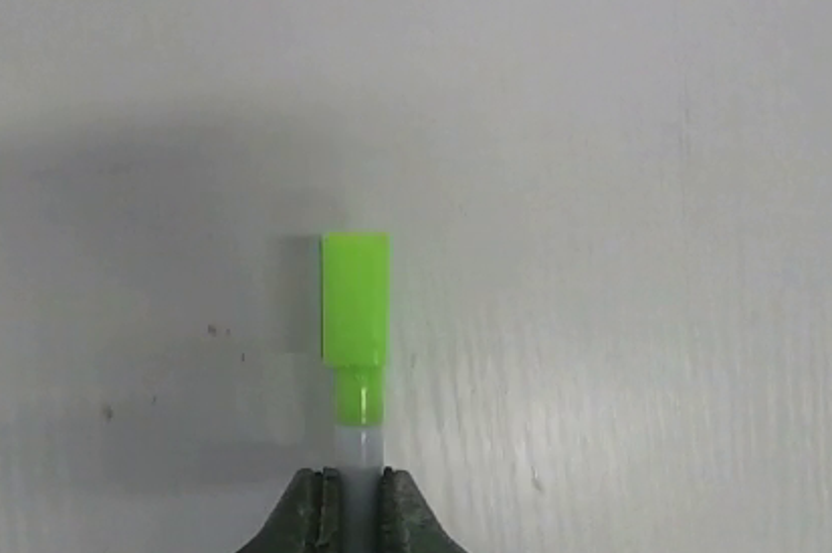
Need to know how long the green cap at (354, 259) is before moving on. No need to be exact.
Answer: At full length, the green cap at (354, 259) measures close to 0.03m.
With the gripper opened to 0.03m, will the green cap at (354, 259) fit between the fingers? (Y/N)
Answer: Y
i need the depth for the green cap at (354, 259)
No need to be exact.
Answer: The green cap at (354, 259) has a depth from the camera of 0.14m.
